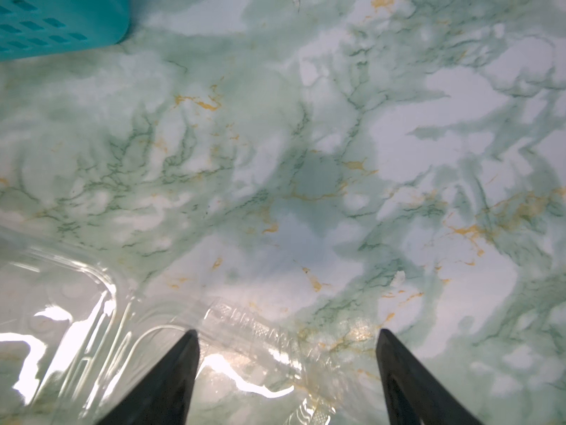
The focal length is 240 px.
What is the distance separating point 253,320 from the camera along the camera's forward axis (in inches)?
5.89

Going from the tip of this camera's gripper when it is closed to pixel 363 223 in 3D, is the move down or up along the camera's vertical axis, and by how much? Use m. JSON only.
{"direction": "up", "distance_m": 0.043}

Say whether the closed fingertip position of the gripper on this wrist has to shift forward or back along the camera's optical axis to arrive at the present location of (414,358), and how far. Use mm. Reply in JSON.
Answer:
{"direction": "back", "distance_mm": 18}

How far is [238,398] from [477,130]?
0.720 ft

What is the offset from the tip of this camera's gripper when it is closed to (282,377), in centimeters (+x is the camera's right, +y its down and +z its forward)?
(0.0, 4.7, 5.4)

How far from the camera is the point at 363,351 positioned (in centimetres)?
15.1

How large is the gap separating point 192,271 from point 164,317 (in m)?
0.03

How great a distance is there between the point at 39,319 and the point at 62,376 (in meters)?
0.04

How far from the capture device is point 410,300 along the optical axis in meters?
0.15

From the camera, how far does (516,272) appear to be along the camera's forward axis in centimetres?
15.4

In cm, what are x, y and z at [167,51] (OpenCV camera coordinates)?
(-7.3, -9.4, 14.7)

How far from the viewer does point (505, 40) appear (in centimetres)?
15.3

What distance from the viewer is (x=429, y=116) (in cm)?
15.2

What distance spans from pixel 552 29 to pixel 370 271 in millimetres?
190

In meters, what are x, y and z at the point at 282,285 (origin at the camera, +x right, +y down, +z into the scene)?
(0.000, 0.042, 0.150)

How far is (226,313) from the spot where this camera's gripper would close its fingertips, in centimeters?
6.4

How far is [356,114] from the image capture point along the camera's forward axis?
15.1 cm

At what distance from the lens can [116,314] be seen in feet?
0.48

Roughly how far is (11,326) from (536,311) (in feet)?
1.08

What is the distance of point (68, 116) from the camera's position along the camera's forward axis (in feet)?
0.48

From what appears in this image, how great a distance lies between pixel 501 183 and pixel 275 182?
0.476 ft

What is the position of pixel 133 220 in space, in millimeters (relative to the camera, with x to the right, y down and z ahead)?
(-93, 4, 147)
